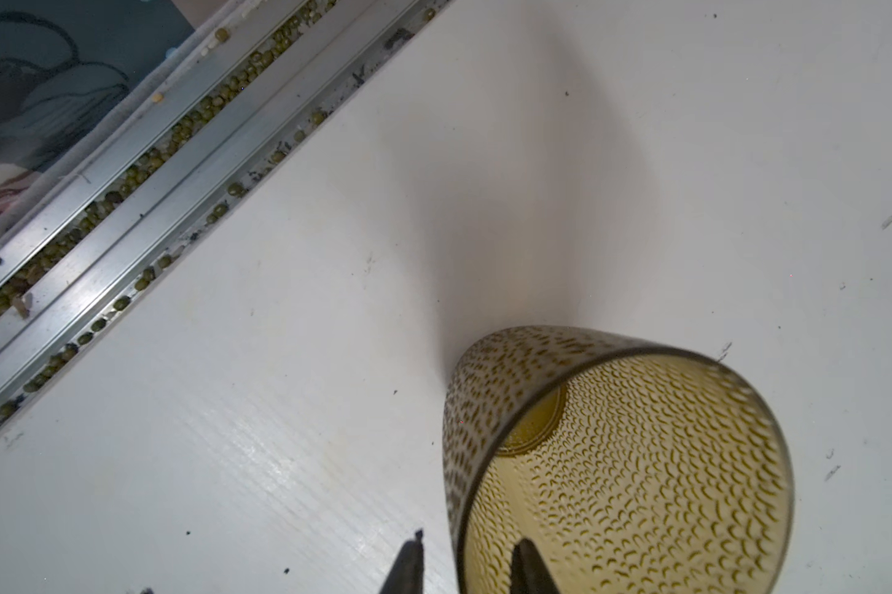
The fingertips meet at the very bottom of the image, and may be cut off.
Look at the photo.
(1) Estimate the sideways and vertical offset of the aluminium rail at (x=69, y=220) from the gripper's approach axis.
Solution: The gripper should go 17.3 centimetres to the left and 4.4 centimetres up.
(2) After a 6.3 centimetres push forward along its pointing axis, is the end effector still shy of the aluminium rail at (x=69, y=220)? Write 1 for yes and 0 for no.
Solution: 1
